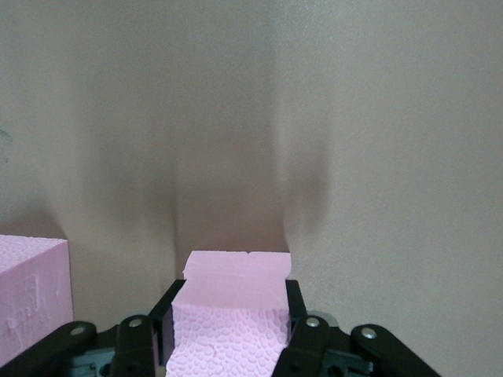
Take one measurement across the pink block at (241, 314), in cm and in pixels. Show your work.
Real size ~ 4.8 cm
Opposite edges: (173, 313), (288, 316)
Size in pixels = sqrt((288 - 173)**2 + (316 - 313)**2) = 115 px
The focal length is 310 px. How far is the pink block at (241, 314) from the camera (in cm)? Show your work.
Distance from the camera = focal length * real size / size in pixels = 310 * 4.8 / 115 = 12.9 cm
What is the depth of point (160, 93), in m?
0.169
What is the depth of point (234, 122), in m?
0.170
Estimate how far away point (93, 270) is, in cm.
19.0
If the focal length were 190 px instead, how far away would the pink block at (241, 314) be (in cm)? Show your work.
Distance from the camera = focal length * real size / size in pixels = 190 * 4.8 / 115 = 7.9 cm
